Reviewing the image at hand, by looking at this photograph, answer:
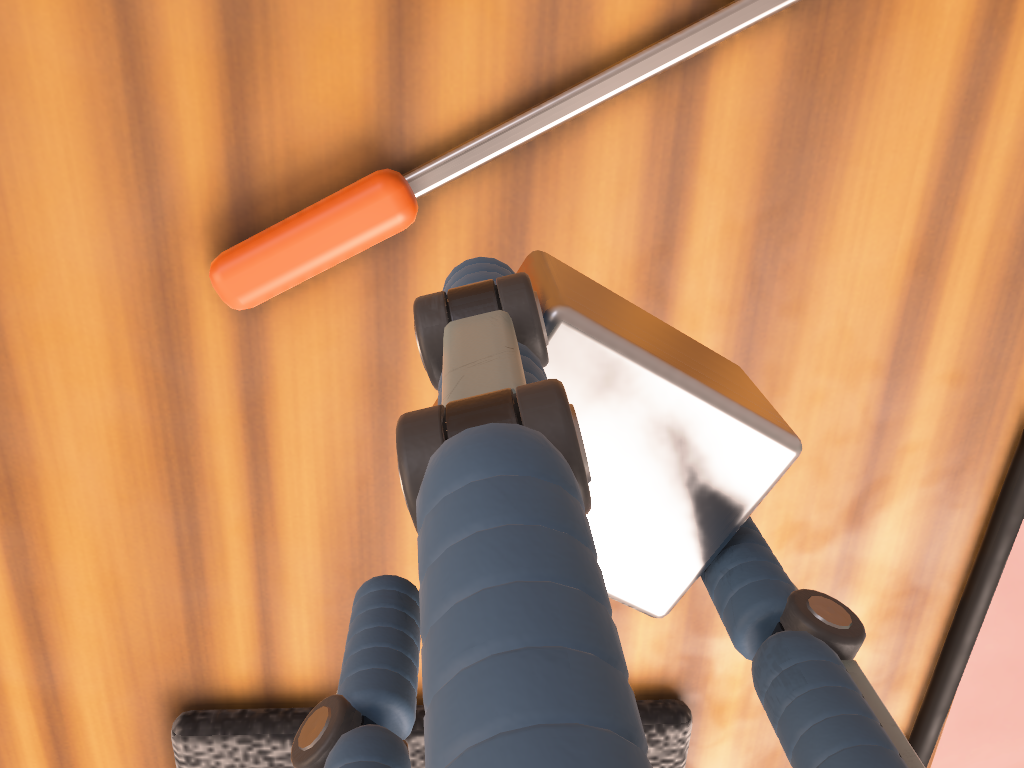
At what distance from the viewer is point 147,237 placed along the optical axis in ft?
1.006

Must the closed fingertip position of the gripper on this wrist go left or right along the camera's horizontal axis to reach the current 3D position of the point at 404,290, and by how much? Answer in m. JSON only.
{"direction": "left", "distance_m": 0.046}

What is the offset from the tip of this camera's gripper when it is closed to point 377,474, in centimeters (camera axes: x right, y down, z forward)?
(-6.2, 1.2, 18.0)

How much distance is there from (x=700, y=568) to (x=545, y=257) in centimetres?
7.2

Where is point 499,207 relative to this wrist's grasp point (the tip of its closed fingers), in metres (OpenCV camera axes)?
(-0.009, -0.092, 0.137)

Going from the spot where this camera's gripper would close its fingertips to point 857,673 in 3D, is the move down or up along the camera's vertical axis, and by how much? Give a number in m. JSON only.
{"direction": "down", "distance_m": 0.025}

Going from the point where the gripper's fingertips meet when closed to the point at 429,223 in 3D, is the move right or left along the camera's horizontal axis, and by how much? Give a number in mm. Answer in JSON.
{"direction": "left", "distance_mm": 36}

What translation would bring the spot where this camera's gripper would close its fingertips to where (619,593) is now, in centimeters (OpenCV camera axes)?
(1.7, 1.7, -0.1)

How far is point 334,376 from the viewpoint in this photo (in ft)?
1.097

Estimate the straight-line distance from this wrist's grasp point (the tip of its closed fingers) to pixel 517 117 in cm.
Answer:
16.8

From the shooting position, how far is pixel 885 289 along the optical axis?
335 mm

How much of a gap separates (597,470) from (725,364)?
1.81 inches

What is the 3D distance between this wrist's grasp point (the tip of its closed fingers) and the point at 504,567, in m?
0.110

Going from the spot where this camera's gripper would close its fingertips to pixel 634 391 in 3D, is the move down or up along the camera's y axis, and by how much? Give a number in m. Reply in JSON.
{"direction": "up", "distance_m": 0.025}

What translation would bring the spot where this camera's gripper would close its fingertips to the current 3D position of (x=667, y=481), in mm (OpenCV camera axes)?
(25, -7, -11)

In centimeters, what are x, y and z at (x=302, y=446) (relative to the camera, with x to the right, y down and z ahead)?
(-8.7, 2.6, 34.6)

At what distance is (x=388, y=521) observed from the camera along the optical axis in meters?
0.364

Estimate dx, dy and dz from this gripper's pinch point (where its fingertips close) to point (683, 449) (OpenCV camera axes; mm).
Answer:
(28, -14, -14)

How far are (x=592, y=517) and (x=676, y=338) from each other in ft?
0.144

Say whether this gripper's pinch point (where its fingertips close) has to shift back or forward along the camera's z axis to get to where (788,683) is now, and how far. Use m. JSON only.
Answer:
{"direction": "back", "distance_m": 0.034}
